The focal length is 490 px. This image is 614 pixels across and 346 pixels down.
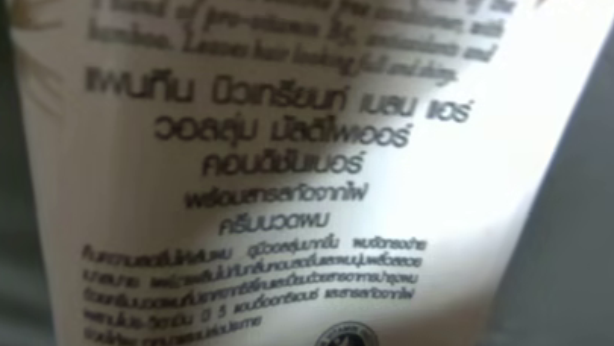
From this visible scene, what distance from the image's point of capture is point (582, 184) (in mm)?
78

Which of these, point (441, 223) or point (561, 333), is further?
point (561, 333)

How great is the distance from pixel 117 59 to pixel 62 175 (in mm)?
13

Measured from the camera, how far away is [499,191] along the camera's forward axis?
62 millimetres

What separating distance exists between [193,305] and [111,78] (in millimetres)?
25

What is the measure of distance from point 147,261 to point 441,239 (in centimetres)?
3.4

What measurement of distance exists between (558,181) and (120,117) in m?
0.065

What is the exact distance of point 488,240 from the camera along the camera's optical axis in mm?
63

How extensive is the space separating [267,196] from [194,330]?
17 millimetres

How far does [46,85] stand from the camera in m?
0.046

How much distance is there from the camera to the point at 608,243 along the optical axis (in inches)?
3.24

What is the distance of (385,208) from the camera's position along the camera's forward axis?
5.8cm

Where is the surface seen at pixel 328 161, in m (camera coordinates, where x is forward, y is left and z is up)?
(0.054, -0.002, 0.001)

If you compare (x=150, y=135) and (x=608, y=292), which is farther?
(x=608, y=292)

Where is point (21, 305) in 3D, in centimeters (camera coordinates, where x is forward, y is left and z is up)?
(9.6, 5.9, -2.7)

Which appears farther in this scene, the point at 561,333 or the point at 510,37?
the point at 561,333

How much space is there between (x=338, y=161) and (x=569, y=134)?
40 mm

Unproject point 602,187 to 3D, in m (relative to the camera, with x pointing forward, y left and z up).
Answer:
(0.078, -0.045, -0.002)

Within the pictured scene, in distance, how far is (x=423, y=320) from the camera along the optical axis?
0.062m

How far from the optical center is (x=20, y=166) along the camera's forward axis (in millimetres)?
81

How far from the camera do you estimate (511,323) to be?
9.1 centimetres
